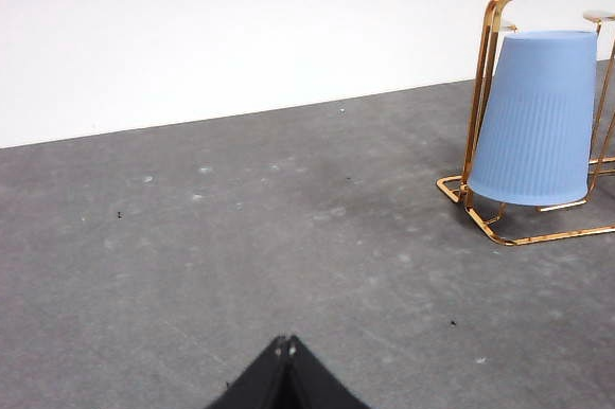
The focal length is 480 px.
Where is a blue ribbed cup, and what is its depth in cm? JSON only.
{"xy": [530, 161], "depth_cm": 32.9}
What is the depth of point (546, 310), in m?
0.311
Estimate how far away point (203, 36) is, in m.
0.659
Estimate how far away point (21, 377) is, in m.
0.293
